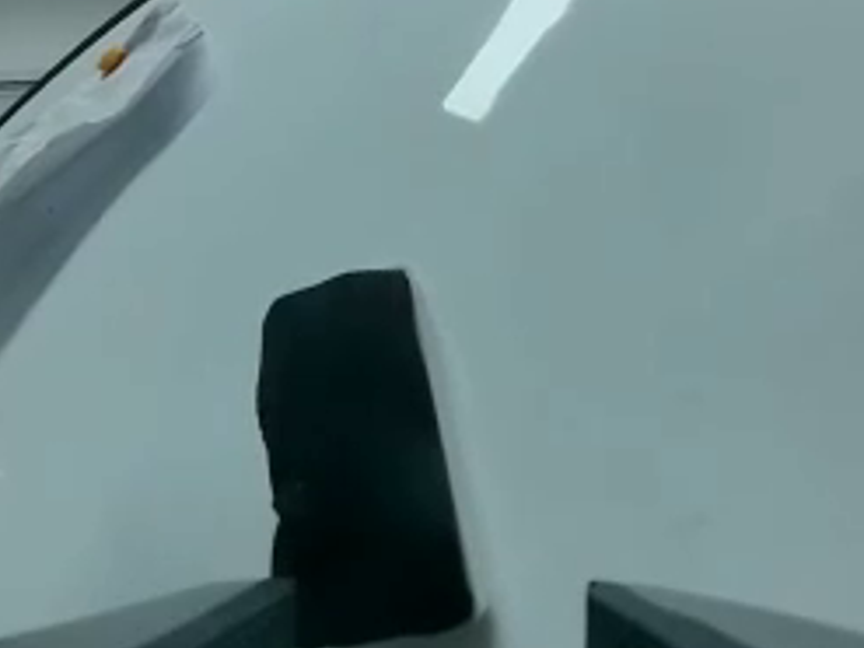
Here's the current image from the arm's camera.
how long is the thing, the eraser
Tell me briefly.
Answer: The maximum extent of the eraser is roughly 10.6 cm.
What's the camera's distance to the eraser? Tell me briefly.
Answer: From the viewpoint of this photo, the eraser is 13.9 cm away.
